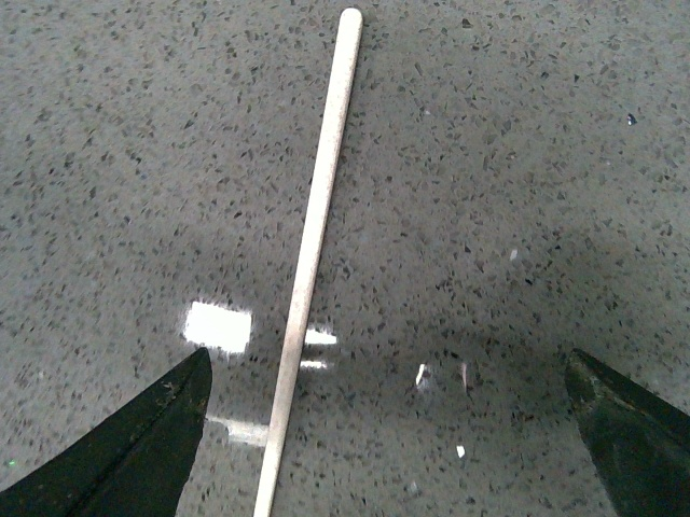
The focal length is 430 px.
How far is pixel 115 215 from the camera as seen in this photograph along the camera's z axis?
15.0 cm

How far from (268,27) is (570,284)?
0.437 feet

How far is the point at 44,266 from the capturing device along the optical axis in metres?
0.152

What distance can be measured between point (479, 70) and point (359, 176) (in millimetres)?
52

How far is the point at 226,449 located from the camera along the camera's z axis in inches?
5.95

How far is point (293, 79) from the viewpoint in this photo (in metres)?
0.144

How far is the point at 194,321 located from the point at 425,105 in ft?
0.354

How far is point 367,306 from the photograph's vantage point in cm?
14.6

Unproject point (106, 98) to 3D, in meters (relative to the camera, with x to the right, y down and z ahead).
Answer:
(-0.083, -0.058, 0.148)

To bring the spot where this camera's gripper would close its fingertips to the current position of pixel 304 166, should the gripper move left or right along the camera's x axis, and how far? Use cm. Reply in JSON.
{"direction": "left", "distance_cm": 2.2}

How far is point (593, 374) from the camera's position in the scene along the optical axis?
90 millimetres

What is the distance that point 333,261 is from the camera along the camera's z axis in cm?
14.6

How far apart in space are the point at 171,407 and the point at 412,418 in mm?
91

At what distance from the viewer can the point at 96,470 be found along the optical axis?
63 mm

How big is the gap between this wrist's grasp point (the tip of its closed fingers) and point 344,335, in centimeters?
4.7

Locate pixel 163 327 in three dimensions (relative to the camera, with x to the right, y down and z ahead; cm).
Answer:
(-6.4, 2.3, 15.0)

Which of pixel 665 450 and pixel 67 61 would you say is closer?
pixel 665 450

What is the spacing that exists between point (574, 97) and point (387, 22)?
0.066 meters

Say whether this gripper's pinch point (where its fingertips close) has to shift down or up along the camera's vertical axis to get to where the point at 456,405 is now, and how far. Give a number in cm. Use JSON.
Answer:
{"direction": "down", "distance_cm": 2.6}

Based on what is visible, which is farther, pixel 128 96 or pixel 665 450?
pixel 128 96

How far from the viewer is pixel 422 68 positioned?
142 mm

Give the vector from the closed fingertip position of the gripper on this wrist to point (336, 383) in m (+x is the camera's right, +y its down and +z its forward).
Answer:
(-0.011, 0.019, 0.047)

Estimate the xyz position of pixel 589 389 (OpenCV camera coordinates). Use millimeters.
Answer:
(52, 27, 92)

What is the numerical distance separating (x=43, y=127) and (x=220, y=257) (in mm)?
79
